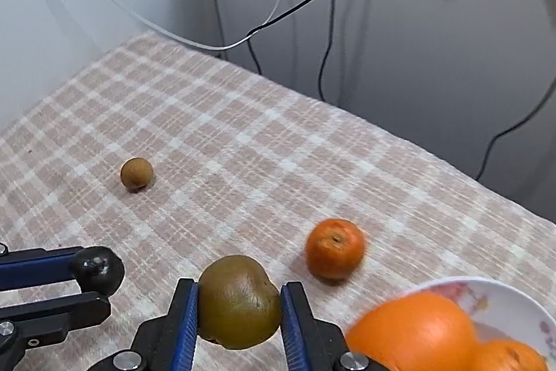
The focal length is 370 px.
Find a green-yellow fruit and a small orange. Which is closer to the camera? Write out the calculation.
Green-yellow fruit: pixel (240, 313), depth ~ 11.0 cm
Small orange: pixel (336, 243), depth ~ 21.3 cm
Comparison: 11.0 < 21.3
Closer to the camera: green-yellow fruit
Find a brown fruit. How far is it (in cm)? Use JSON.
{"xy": [135, 173], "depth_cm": 28.4}
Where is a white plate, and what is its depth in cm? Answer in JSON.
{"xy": [501, 310], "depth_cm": 17.3}
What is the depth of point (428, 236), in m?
0.238
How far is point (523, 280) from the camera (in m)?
0.203
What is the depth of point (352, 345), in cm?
14.0
